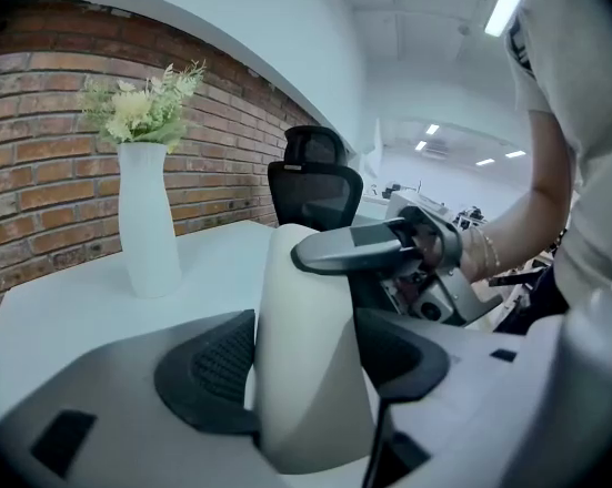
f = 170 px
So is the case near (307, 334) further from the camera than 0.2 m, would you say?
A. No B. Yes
A. No
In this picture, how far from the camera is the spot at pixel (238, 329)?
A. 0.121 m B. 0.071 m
B. 0.071 m
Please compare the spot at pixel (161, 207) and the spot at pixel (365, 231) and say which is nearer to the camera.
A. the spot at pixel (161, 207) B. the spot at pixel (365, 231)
B. the spot at pixel (365, 231)
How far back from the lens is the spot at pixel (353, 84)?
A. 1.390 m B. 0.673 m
A. 1.390 m
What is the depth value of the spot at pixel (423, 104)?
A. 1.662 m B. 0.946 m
A. 1.662 m
